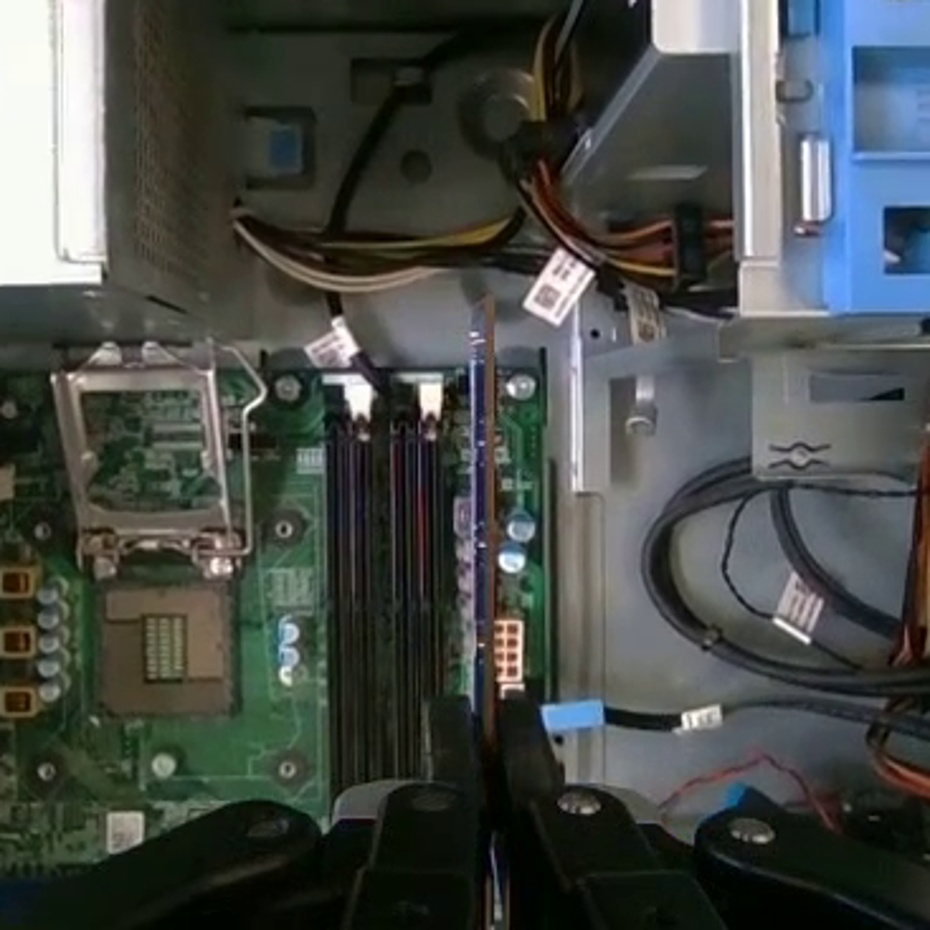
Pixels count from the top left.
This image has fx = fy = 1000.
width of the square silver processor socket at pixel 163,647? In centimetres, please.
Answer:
4.1
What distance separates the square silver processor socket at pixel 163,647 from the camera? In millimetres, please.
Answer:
309
